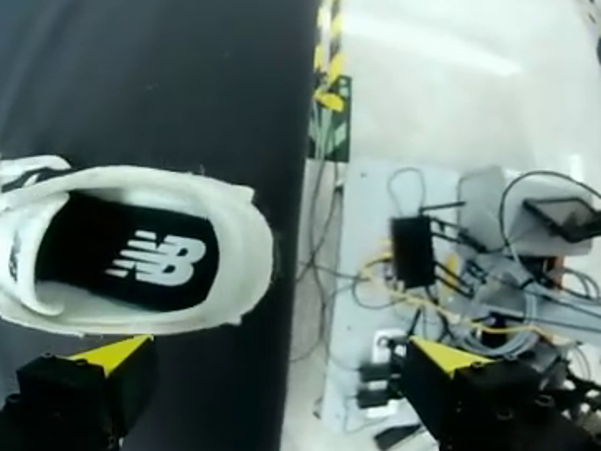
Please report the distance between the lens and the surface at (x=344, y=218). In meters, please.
Close to 0.945 m.
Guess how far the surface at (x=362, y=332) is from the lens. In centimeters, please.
About 91.3 cm.
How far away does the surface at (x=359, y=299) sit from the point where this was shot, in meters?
About 0.921 m from the camera.
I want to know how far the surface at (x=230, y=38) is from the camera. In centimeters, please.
Close to 24.5 cm.
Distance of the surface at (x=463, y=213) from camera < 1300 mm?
Yes
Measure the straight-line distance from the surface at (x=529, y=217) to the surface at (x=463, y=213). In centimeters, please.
Straight line: 20.0 cm.
